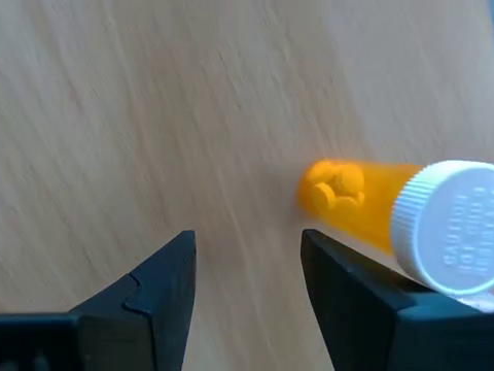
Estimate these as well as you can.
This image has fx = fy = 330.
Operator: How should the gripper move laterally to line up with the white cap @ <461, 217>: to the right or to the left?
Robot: Right.
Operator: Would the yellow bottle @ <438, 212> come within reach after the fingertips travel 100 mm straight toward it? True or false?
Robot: True.
